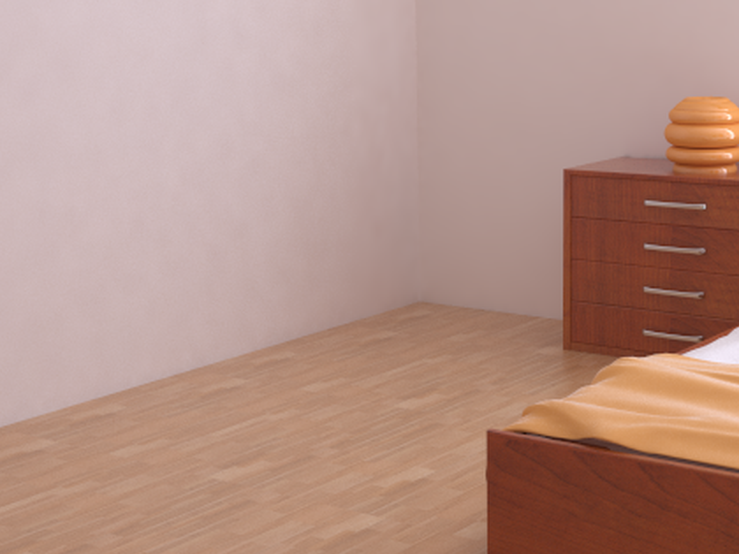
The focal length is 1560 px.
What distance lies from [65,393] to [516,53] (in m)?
2.13

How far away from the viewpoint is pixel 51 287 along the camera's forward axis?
15.2 ft

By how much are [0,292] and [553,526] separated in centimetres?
194

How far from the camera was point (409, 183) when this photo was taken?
604 cm

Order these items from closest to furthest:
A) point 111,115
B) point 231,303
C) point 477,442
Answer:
1. point 477,442
2. point 111,115
3. point 231,303

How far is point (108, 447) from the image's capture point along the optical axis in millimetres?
4302

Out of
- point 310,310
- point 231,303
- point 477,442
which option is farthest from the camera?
point 310,310

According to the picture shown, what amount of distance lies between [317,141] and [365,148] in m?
0.29

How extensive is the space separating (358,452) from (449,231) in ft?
6.47

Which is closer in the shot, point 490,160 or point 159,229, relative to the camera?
point 159,229

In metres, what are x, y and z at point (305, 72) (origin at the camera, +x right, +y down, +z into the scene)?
(-0.23, -0.72, 5.48)

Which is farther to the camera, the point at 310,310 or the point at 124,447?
the point at 310,310

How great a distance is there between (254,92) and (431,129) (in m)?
0.98

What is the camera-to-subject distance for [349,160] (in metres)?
5.73

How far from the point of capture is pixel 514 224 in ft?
19.2

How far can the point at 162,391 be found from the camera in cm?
489

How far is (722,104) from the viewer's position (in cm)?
500

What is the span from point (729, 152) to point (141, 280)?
192cm

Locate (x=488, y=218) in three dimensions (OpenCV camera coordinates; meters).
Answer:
(0.45, -0.22, 5.92)

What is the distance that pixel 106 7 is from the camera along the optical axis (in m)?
4.70

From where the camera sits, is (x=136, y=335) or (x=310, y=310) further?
(x=310, y=310)

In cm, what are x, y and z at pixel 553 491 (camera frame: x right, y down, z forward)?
(39, 45, 327)

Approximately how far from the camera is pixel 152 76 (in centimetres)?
488
